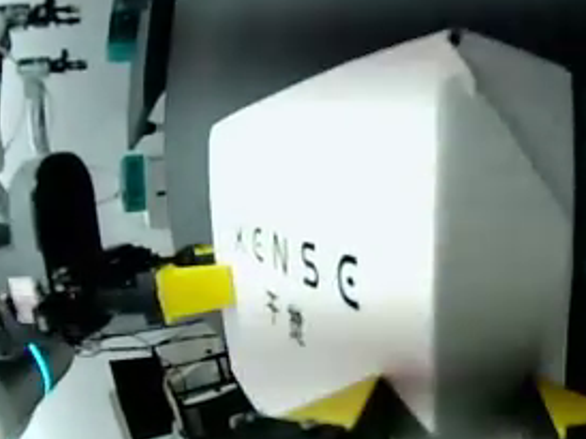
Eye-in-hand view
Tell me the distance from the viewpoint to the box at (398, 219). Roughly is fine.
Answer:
The box at (398, 219) sits 94 mm from the camera.
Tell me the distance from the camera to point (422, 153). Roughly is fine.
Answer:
In this image, the depth of point (422, 153) is roughly 86 mm.
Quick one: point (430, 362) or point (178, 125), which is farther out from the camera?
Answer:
As for point (178, 125) and point (430, 362), the farther away is point (178, 125).
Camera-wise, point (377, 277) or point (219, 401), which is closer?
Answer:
Between point (377, 277) and point (219, 401), the one closer to the camera is point (377, 277).
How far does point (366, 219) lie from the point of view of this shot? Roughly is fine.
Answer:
Point (366, 219) sits 106 mm from the camera.
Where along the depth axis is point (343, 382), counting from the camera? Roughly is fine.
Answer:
The depth at point (343, 382) is 127 mm.
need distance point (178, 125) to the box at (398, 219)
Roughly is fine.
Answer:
As the crow flies, point (178, 125) to the box at (398, 219) is 576 mm.
